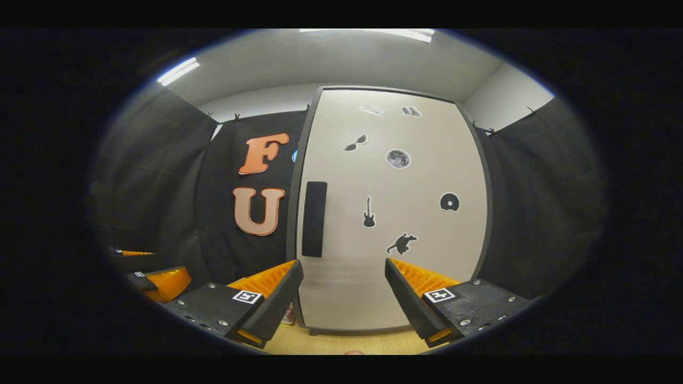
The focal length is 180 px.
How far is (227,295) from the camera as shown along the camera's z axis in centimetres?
6.8

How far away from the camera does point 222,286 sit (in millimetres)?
77

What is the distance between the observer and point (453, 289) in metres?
0.072

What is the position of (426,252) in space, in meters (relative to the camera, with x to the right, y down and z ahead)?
(0.159, 0.120, 0.279)

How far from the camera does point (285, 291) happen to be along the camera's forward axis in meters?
0.105

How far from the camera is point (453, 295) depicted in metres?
0.066

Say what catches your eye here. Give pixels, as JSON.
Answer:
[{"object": "cabinet", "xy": [392, 213]}, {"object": "table", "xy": [341, 344]}]

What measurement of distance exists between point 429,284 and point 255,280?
130 millimetres

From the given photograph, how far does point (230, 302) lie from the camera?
0.062 meters

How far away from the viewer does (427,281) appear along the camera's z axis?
99 millimetres

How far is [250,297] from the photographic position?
0.073m

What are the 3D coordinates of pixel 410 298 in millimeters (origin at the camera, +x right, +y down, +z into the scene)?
(45, 77, 87)
